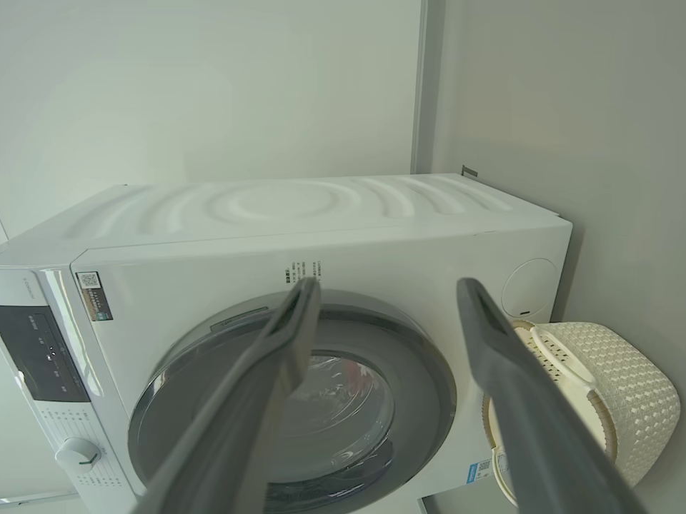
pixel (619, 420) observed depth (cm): 30.4
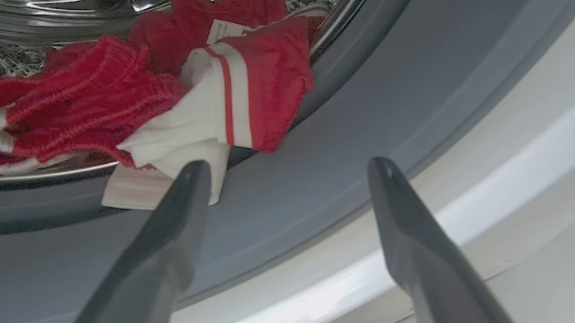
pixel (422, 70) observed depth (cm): 12.9
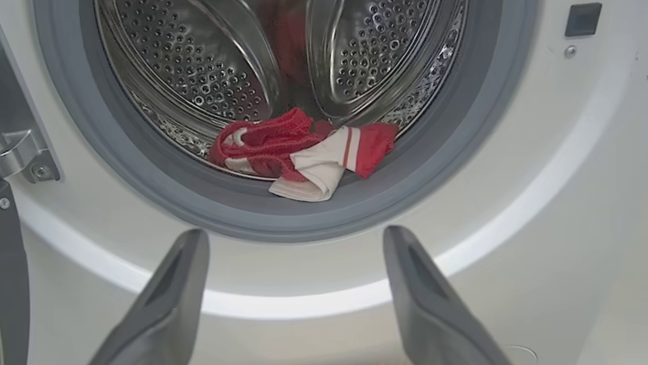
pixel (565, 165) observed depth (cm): 35.1
